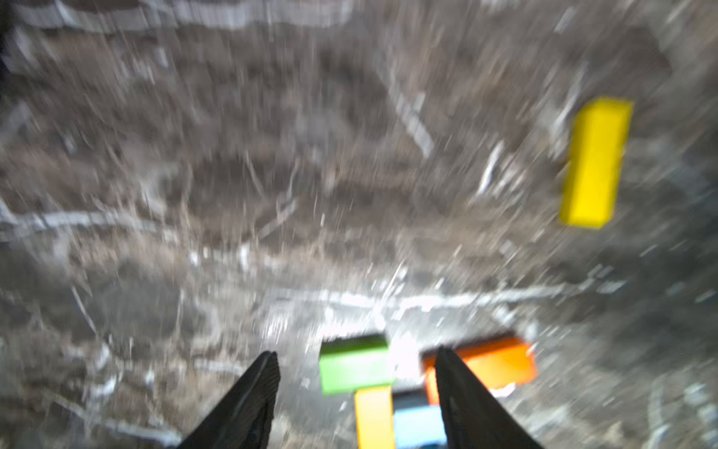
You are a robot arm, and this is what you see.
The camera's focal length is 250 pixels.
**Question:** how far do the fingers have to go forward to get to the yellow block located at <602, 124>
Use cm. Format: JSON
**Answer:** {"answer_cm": 15.1}

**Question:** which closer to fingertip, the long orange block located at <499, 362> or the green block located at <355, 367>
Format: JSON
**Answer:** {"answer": "green block"}

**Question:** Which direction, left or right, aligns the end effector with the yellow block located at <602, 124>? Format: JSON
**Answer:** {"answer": "right"}

